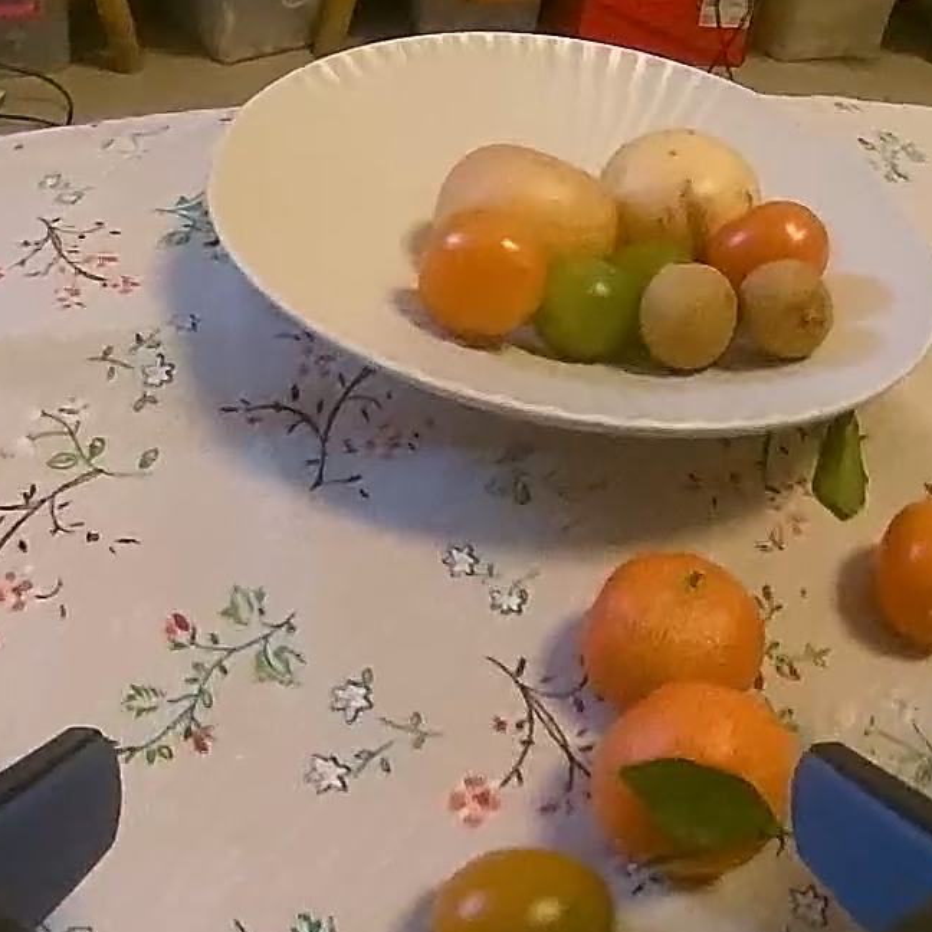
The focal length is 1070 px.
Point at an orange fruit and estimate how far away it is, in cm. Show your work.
Pixel: (669, 616)
Endpoints: (581, 639), (758, 611)
Size in the image = sqrt((758 - 581)^2 + (639 - 611)^2) = 179 px
True size ≈ 3.7 cm
Depth = focal length * true size / size in the image = 1070 * 3.7 / 179 = 22.1 cm
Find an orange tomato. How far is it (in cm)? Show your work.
Pixel: (485, 265)
Endpoints: (418, 266), (545, 284)
Size in the image = sqrt((545 - 418)^2 + (284 - 266)^2) = 128 px
True size ≈ 3.1 cm
Depth = focal length * true size / size in the image = 1070 * 3.1 / 128 = 25.9 cm
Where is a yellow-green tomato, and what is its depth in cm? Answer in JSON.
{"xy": [525, 921], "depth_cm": 16.7}
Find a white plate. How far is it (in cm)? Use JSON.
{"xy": [325, 174], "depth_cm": 30.9}
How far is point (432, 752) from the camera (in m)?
0.213
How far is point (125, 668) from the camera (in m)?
0.218
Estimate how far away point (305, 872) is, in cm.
19.2
